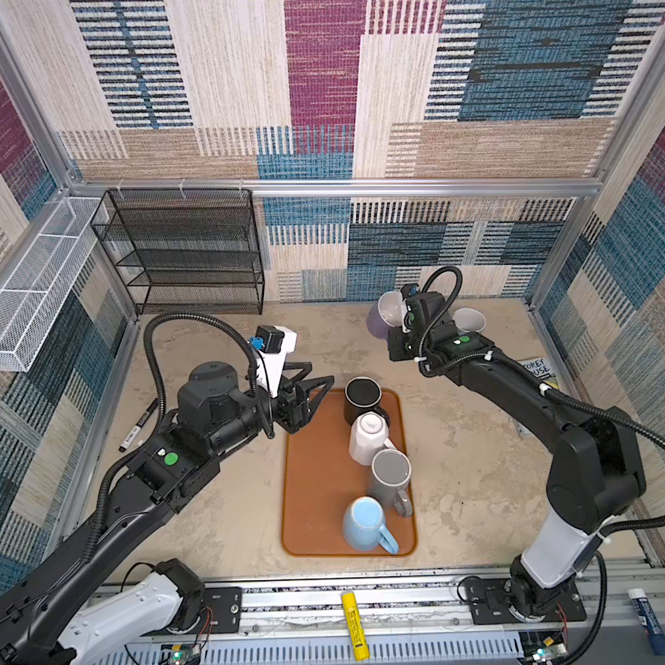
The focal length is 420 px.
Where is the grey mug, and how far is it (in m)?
(391, 469), 0.793 m
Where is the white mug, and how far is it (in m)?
(369, 430), 0.848 m
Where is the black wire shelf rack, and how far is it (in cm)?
(160, 241), 110.6 cm
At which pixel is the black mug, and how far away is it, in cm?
(362, 393), 92.2 cm
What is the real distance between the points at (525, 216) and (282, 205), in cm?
61.5
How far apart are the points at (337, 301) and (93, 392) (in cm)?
70.6
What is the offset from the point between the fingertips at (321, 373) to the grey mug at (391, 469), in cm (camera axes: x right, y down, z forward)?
13.3, 19.1, 13.9
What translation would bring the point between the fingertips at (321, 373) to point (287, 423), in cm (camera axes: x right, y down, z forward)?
-4.7, 6.4, -7.5
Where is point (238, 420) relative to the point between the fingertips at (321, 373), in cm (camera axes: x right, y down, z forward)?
-11.0, 5.4, -10.6
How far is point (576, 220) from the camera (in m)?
1.035
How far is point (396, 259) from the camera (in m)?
1.168
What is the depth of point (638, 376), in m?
0.884
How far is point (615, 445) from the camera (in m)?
0.505
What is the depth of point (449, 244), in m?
1.134
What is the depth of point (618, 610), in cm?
76.0
